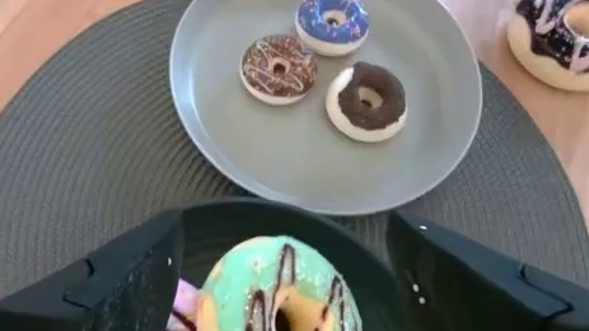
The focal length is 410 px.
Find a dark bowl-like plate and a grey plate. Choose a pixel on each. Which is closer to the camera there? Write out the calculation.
Dark bowl-like plate: at (246, 220), depth ≈ 22.7 cm
Grey plate: at (424, 141), depth ≈ 26.0 cm
Compare the depths: 22.7 < 26.0
Closer to the camera: dark bowl-like plate
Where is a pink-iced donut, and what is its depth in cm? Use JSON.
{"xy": [183, 312], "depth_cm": 18.9}
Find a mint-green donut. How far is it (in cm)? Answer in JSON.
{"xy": [280, 309], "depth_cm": 18.3}
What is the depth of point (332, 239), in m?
0.220
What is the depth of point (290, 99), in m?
0.263
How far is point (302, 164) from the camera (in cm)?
25.6
